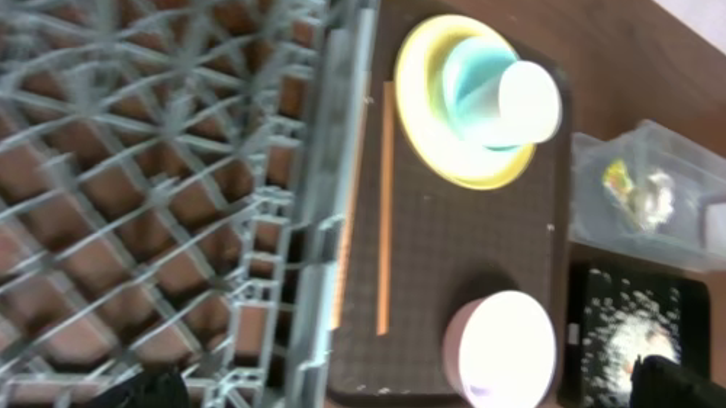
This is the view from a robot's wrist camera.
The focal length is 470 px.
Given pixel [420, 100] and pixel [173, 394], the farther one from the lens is pixel [420, 100].
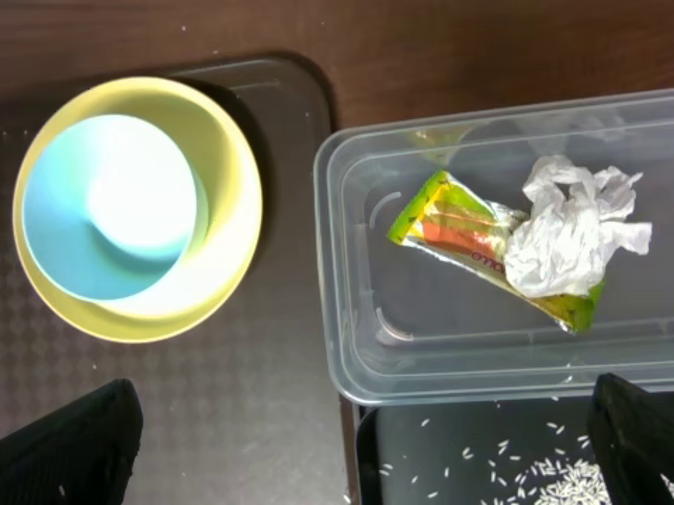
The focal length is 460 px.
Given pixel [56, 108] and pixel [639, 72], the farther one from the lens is pixel [56, 108].
